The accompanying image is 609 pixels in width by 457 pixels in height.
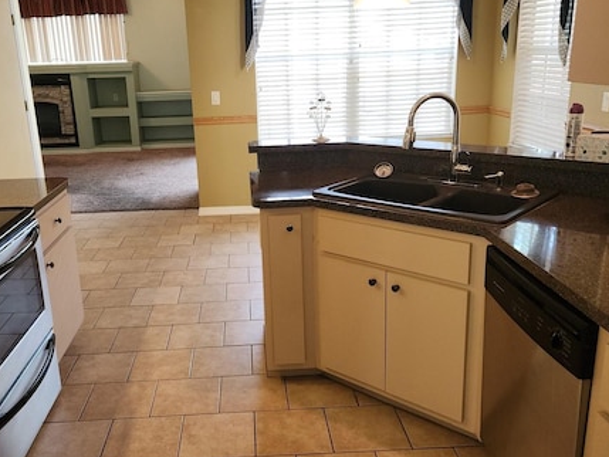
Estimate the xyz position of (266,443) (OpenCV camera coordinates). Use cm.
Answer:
(-16, 86, 232)

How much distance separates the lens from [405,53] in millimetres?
5345

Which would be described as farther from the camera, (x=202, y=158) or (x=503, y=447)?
(x=202, y=158)

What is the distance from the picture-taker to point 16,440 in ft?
6.84

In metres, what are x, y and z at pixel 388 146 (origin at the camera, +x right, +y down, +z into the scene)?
(0.40, -0.40, 2.85)

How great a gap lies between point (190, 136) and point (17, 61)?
5.36 m

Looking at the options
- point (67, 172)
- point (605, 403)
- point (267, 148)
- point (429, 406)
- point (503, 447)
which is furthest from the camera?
point (67, 172)

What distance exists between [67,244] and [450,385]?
1929 millimetres

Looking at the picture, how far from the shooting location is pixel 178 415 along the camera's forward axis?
2.50m

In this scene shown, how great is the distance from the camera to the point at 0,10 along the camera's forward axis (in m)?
3.89

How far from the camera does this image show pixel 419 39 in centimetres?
532

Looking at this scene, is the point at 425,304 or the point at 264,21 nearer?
the point at 425,304

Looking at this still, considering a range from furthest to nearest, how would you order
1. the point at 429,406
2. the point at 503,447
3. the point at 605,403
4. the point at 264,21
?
the point at 264,21 > the point at 429,406 > the point at 503,447 > the point at 605,403

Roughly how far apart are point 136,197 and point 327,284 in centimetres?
417

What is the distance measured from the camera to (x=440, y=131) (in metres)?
5.65

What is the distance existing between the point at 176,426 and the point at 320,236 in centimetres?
101

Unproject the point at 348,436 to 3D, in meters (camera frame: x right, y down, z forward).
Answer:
(0.17, 0.84, 2.36)

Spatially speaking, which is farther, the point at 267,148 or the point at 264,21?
the point at 264,21

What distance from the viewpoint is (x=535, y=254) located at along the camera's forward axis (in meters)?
1.73

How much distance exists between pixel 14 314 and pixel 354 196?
1404mm

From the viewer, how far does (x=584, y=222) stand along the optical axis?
2.02 metres

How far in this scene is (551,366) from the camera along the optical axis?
1629mm

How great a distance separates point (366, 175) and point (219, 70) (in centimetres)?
285
